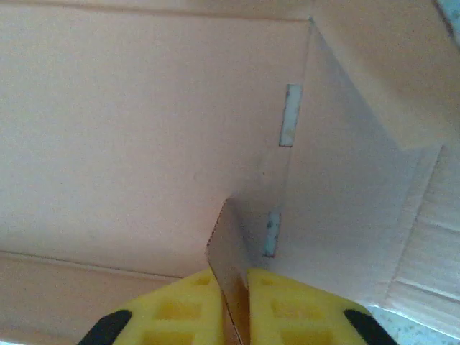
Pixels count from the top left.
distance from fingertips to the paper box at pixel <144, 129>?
approx 2.4 in
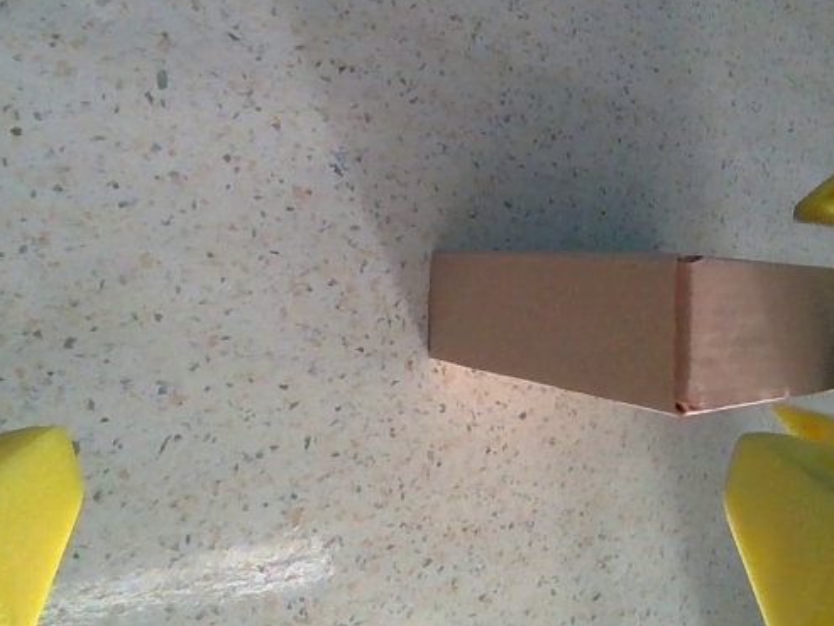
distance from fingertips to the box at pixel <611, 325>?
approx 4.3 in
